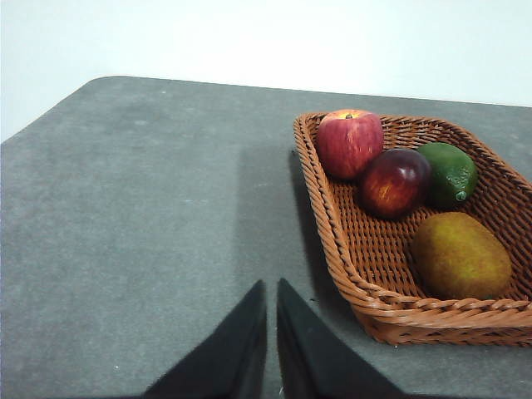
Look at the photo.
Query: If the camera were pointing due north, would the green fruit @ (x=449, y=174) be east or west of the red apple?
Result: East.
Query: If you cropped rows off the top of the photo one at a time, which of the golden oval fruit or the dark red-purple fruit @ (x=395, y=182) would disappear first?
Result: The dark red-purple fruit.
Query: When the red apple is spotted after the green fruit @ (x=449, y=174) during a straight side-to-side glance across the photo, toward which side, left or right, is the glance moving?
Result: Left.
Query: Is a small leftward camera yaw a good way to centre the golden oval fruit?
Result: No.
